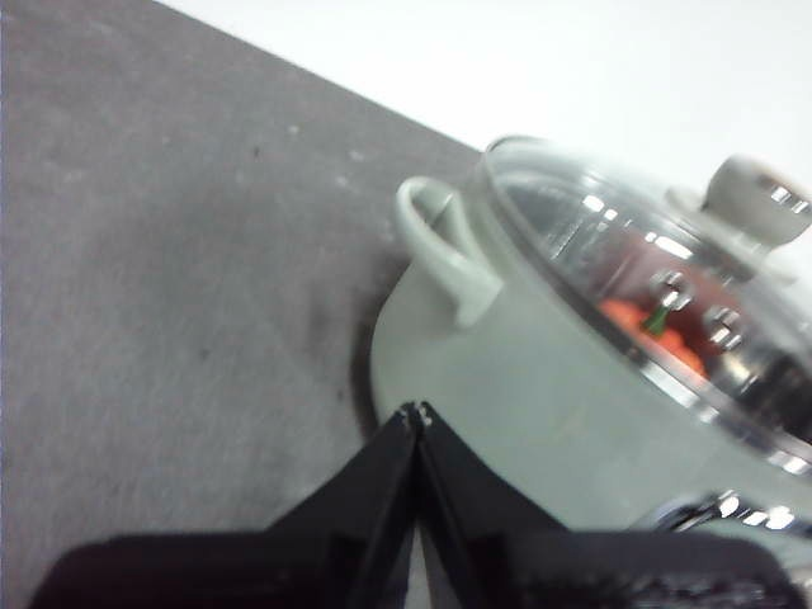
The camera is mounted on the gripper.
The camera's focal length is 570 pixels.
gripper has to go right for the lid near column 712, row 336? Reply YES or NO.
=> YES
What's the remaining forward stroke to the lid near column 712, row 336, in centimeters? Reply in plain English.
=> Projected onto the approach axis, the distance from the fingertips to the lid near column 712, row 336 comes to 19.7 cm.
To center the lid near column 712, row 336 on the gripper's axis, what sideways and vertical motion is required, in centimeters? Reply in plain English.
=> Aligning the claw with the lid near column 712, row 336 in gripper coordinates takes 17.4 cm right and 6.5 cm down.
